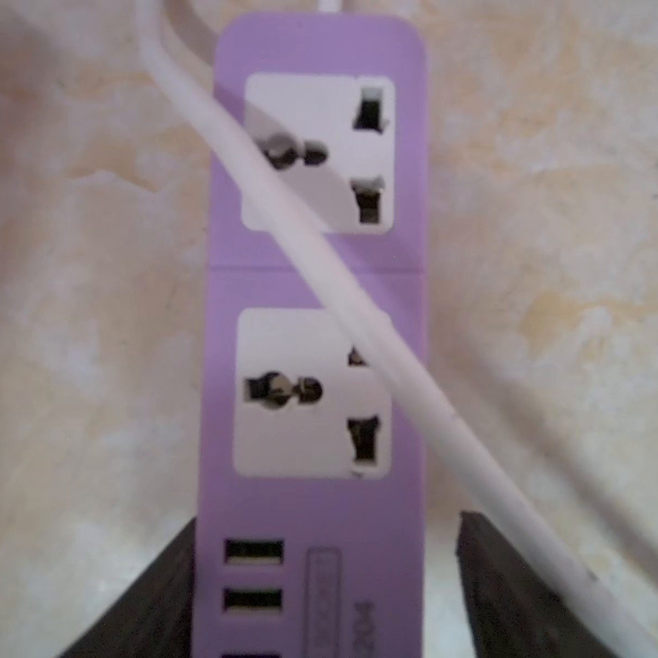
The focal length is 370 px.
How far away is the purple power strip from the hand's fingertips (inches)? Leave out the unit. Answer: 0.9
